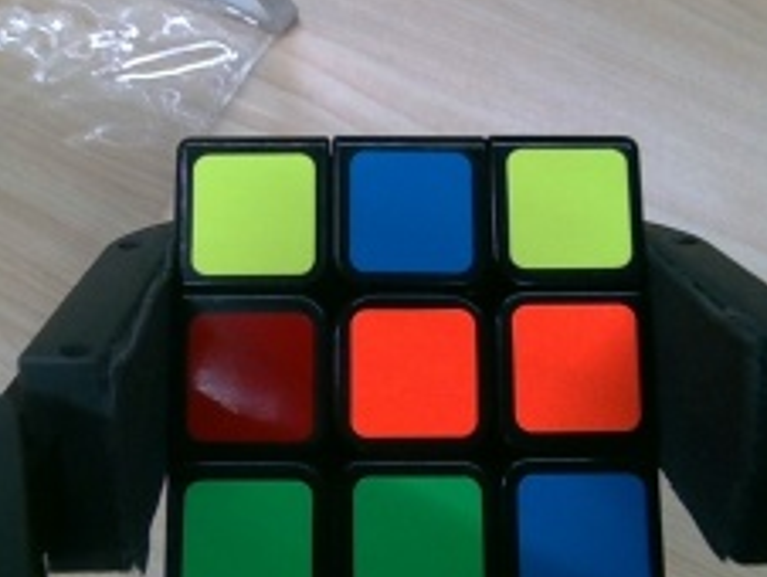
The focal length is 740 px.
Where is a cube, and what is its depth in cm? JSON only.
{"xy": [408, 378], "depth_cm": 8.4}
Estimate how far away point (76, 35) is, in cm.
27.6
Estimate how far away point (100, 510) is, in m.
0.069
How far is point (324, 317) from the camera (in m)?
0.086
